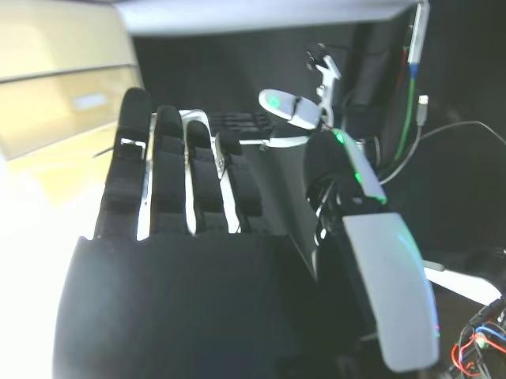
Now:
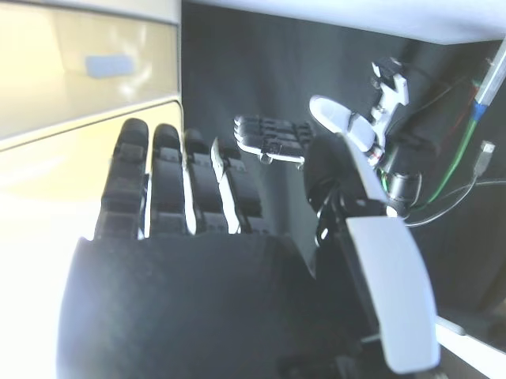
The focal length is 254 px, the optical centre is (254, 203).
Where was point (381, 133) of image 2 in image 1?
[328, 107]
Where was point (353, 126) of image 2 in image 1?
[298, 109]
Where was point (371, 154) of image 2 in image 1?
[323, 126]
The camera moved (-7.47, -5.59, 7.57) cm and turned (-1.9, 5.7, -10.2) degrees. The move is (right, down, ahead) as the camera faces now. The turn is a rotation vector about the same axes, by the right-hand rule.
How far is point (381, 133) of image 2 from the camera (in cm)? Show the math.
In image 1: (328, 107)
Lens distortion: small
Corrected for the turn = (328, 107) rotated by (1.9, -5.7, 10.2) degrees = (318, 112)
Shift in x = 318 - 381 = -63 px
Pixels from centre = 318 - 254 = 64 px
Depth = (focal length × move right - pixels from centre × move ahead) / shift = (254 × (-7.47) - 64 × 7.57) / (-63) = (-1897.38 - 484.48) / (-63) = -2381.86 / (-63) = 37.8 cm
